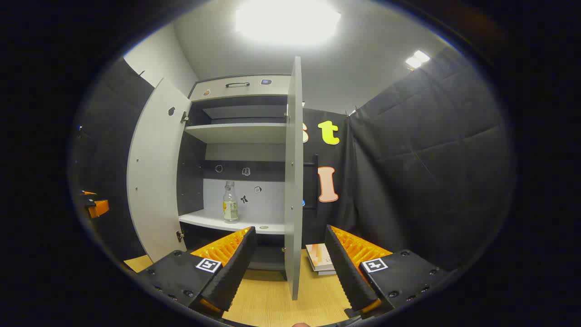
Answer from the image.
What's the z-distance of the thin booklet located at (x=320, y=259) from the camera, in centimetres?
around 56.6 cm
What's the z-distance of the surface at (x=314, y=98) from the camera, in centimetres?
around 143.6 cm
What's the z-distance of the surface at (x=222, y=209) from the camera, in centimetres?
around 73.8 cm
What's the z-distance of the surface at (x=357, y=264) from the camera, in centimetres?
around 6.9 cm
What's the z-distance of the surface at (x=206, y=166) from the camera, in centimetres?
around 75.3 cm
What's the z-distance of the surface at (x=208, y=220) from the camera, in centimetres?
around 49.0 cm
